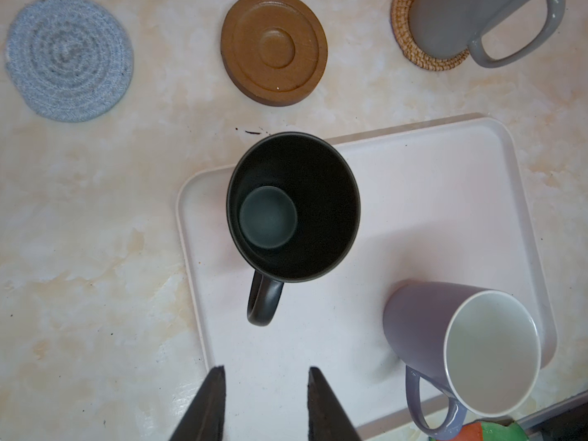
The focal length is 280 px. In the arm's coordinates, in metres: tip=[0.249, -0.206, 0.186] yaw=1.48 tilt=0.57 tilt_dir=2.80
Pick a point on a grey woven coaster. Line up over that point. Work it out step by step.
Grey woven coaster: pixel (68, 44)
Going straight down, the gripper lands at: (233, 295)
Gap right in the image ≈ -0.150 m
Gap up in the image ≈ 0.214 m
Image right, in the arm's axes = (cos(yaw), sin(yaw)) = (cos(1.48), sin(1.48)) = (0.091, 0.996)
Image up, in the arm's axes = (-sin(yaw), cos(yaw)) = (-0.996, 0.091)
Move = gap right * image right + gap up * image up = -0.150 * (0.091, 0.996) + 0.214 * (-0.996, 0.091) = (-0.227, -0.130) m
Target = tip + move = (0.249, -0.206) + (-0.227, -0.130) = (0.022, -0.336) m
Length of the move = sqrt((-0.227)^2 + (-0.130)^2) = 0.262 m
Lined up before moving (within 0.02 m)? 0.262 >= 0.02, so no
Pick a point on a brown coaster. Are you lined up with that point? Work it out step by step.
Brown coaster: pixel (272, 32)
Going straight down, the gripper lands at: (233, 295)
Gap right in the image ≈ 0.039 m
Gap up in the image ≈ 0.247 m
Image right, in the arm's axes = (cos(yaw), sin(yaw)) = (cos(1.48), sin(1.48)) = (0.091, 0.996)
Image up, in the arm's axes = (-sin(yaw), cos(yaw)) = (-0.996, 0.091)
Move = gap right * image right + gap up * image up = 0.039 * (0.091, 0.996) + 0.247 * (-0.996, 0.091) = (-0.242, 0.061) m
Target = tip + move = (0.249, -0.206) + (-0.242, 0.061) = (0.007, -0.145) m
Length of the move = sqrt((-0.242)^2 + 0.061^2) = 0.250 m
Lined up (within 0.02 m)? 0.250 >= 0.02, so no
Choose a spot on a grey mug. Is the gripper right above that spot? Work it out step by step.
Grey mug: pixel (458, 7)
Going straight down, the gripper lands at: (233, 295)
Gap right in the image ≈ 0.208 m
Gap up in the image ≈ 0.252 m
Image right, in the arm's axes = (cos(yaw), sin(yaw)) = (cos(1.48), sin(1.48)) = (0.091, 0.996)
Image up, in the arm's axes = (-sin(yaw), cos(yaw)) = (-0.996, 0.091)
Move = gap right * image right + gap up * image up = 0.208 * (0.091, 0.996) + 0.252 * (-0.996, 0.091) = (-0.232, 0.230) m
Target = tip + move = (0.249, -0.206) + (-0.232, 0.230) = (0.017, 0.024) m
Length of the move = sqrt((-0.232)^2 + 0.230^2) = 0.327 m
Lined up (within 0.02 m)? 0.327 >= 0.02, so no
